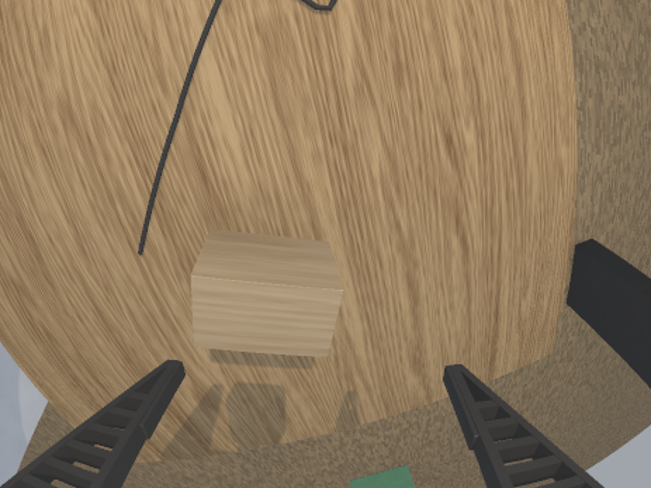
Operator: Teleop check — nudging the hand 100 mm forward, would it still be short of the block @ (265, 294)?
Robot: no
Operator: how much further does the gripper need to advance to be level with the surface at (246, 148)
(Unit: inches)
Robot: roughly 4.0 in
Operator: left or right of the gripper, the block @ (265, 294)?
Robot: left
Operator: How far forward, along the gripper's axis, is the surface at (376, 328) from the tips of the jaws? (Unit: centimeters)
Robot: roughly 13.5 cm
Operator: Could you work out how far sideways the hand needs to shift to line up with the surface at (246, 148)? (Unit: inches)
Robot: 1.7 in to the left
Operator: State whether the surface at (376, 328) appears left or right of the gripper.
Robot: right
